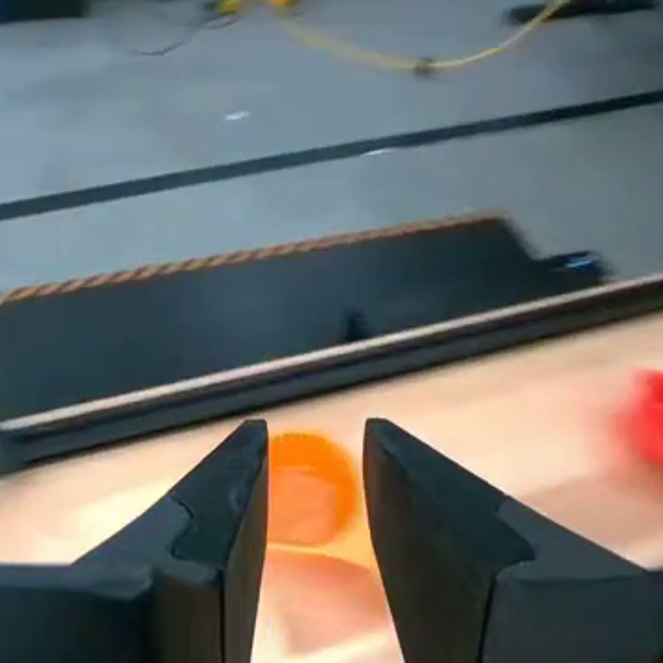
range to the orange cup located at 306,496: 14 inches
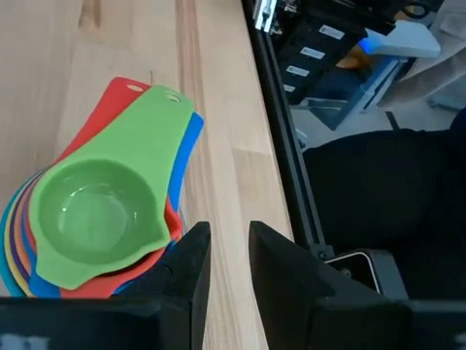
range to the black frame rail located at 274,126: 13 inches
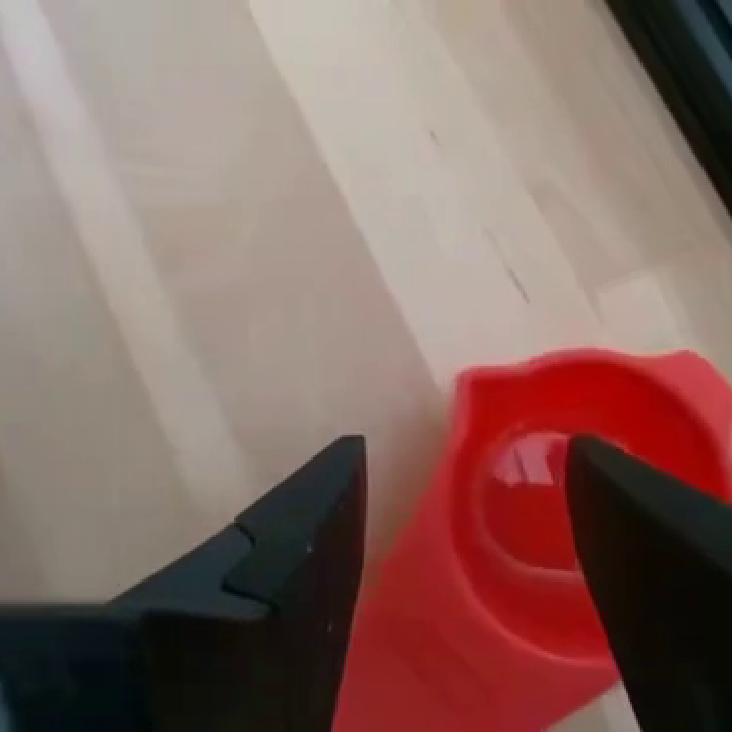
range to the red cup located at 519,525: 6 inches
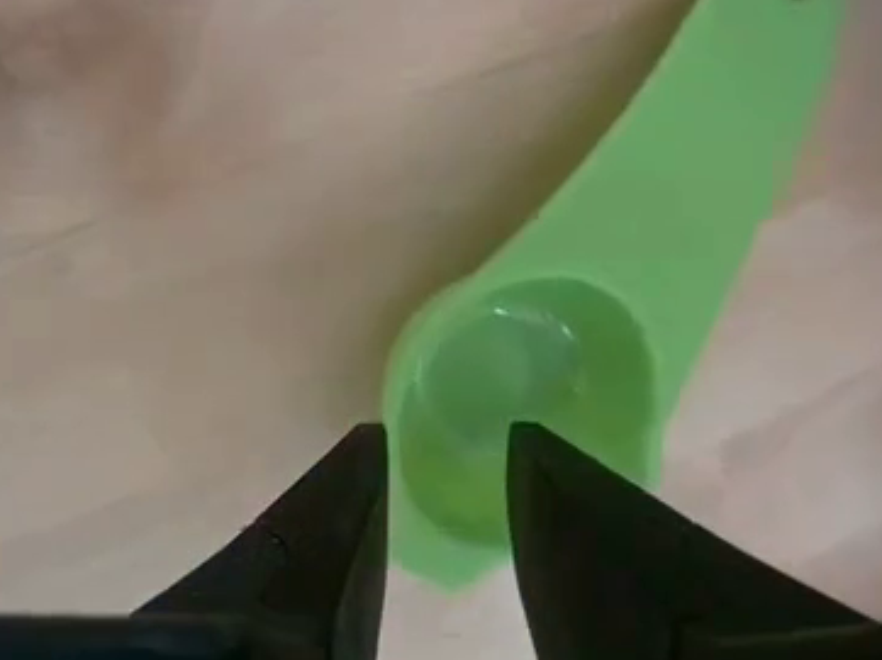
range to the green measuring cup located at 559,366: 6 inches
